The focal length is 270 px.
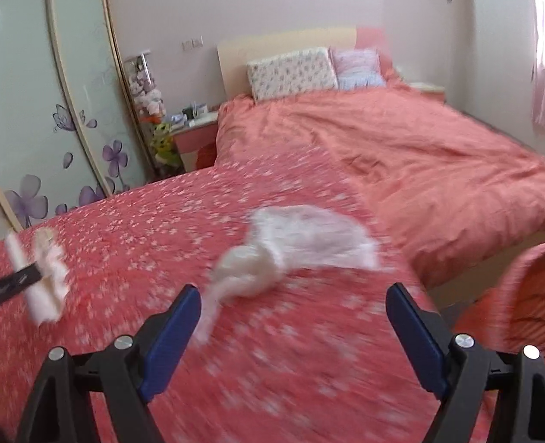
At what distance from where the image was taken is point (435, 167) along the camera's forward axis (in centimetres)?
77.9

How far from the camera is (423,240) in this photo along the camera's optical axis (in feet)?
1.75

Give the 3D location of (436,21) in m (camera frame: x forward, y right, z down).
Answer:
(1.743, 1.622, -2.070)

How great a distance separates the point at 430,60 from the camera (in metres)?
2.01

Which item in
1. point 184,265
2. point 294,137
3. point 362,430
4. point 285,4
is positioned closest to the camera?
point 362,430

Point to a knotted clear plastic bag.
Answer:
(292,248)

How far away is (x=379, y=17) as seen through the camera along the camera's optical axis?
69.47 inches

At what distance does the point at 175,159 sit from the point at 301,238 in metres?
2.26

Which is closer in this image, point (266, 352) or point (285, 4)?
point (266, 352)

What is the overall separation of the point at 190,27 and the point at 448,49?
8.511 ft

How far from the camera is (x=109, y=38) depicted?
62.21 inches

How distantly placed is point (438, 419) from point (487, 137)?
141.6 cm

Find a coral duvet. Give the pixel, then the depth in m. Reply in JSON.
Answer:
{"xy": [426, 153], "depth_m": 0.889}

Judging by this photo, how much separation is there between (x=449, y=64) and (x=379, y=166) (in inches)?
96.55

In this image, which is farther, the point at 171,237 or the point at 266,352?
the point at 171,237

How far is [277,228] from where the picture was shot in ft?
0.82

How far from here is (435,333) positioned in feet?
0.23

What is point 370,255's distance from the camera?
8.00 inches

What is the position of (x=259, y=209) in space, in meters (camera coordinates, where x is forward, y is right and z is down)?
(0.304, -0.014, -0.014)
